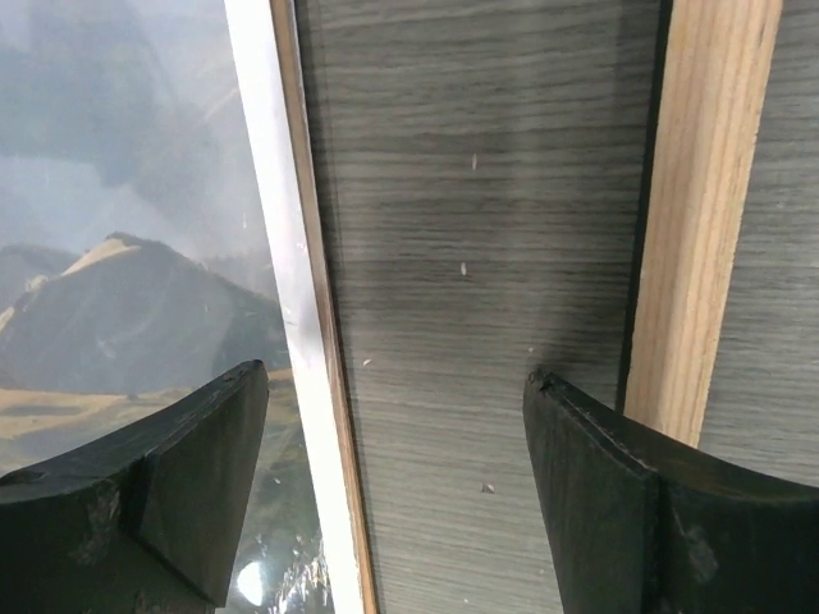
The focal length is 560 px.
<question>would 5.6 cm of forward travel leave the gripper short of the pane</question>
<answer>no</answer>
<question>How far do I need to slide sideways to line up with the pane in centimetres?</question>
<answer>10.9 left</answer>
